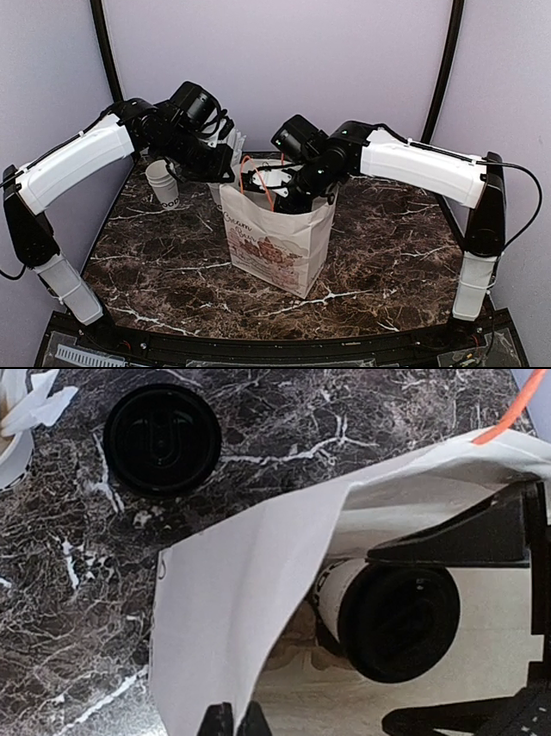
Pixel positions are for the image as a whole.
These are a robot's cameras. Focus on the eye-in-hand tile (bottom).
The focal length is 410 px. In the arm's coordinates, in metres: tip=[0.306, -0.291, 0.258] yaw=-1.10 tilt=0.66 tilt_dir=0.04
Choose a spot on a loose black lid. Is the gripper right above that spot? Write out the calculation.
Loose black lid: at (161, 440)
Where the gripper would land: (141, 618)
Error right in the picture: about 0.012 m
Error up in the picture: about 0.140 m
Picture right, in the arm's axes = (cos(yaw), sin(yaw)) = (cos(-1.10), sin(-1.10)) = (0.454, -0.891)
Picture up, in the arm's axes = (-sin(yaw), cos(yaw)) = (0.891, 0.454)
Move = error right * picture right + error up * picture up = 0.012 * (0.454, -0.891) + 0.140 * (0.891, 0.454) = (0.130, 0.053) m
Goal = tip + move = (0.306, -0.291) + (0.130, 0.053) = (0.436, -0.238) m
Length of the move = sqrt(0.130^2 + 0.053^2) = 0.140 m
Lined up (within 0.02 m)? 0.140 >= 0.02, so no
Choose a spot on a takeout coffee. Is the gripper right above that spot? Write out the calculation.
Takeout coffee: at (396, 621)
Where the gripper would land: (141, 618)
Error right in the picture: about 0.140 m
Error up in the picture: about 0.003 m
Picture right, in the arm's axes = (cos(yaw), sin(yaw)) = (cos(-1.10), sin(-1.10)) = (0.454, -0.891)
Picture up, in the arm's axes = (-sin(yaw), cos(yaw)) = (0.891, 0.454)
Move = error right * picture right + error up * picture up = 0.140 * (0.454, -0.891) + 0.003 * (0.891, 0.454) = (0.066, -0.123) m
Goal = tip + move = (0.306, -0.291) + (0.066, -0.123) = (0.372, -0.414) m
Length of the move = sqrt(0.066^2 + (-0.123)^2) = 0.140 m
Lined up (within 0.02 m)? 0.140 >= 0.02, so no
